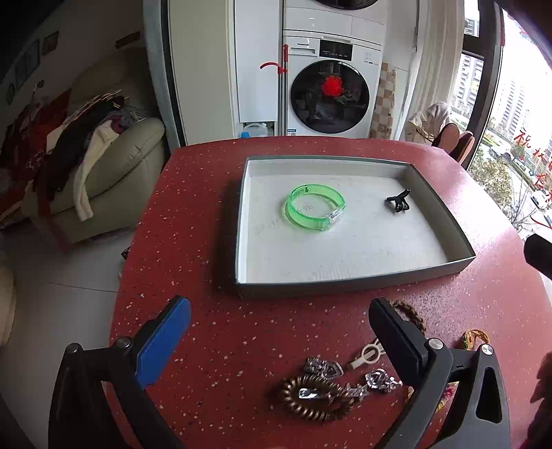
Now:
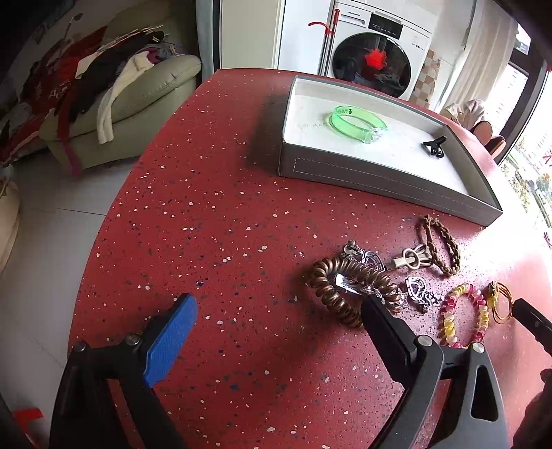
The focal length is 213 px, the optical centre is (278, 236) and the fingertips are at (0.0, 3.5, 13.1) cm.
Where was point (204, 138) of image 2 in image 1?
[171, 257]
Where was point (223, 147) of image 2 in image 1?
[190, 268]
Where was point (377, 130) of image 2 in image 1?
[334, 213]
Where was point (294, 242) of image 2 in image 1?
[264, 364]
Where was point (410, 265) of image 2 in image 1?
[369, 361]
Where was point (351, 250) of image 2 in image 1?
[310, 366]
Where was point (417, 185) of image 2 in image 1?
[374, 281]
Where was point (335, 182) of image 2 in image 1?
[294, 297]
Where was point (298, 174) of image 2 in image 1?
[258, 298]
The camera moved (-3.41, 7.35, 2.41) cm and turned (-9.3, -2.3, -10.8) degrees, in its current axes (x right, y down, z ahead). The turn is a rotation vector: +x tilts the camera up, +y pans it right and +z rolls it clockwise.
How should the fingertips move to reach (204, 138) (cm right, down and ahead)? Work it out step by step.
Same point in image 1: (171, 257)
Lens distortion: too large to triangulate
Estimated depth: about 20.8 cm
Right of the camera: about -8.1 cm
Down from the camera: about -10.8 cm
From the fingertips = (right, down, depth) - fingertips = (-8.1, -10.8, 20.8) - (0.0, 3.5, 13.1) = (-8.1, -14.3, 7.7) cm
Between the fingers? no
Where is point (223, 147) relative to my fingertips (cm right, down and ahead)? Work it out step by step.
Same point in image 1: (190, 268)
Lens distortion: too large to triangulate
Estimated depth: about 20.0 cm
Right of the camera: about -5.6 cm
Down from the camera: about -9.1 cm
From the fingertips = (right, down, depth) - fingertips = (-5.6, -9.1, 20.0) - (0.0, 3.5, 13.1) = (-5.6, -12.6, 6.9) cm
Between the fingers? no
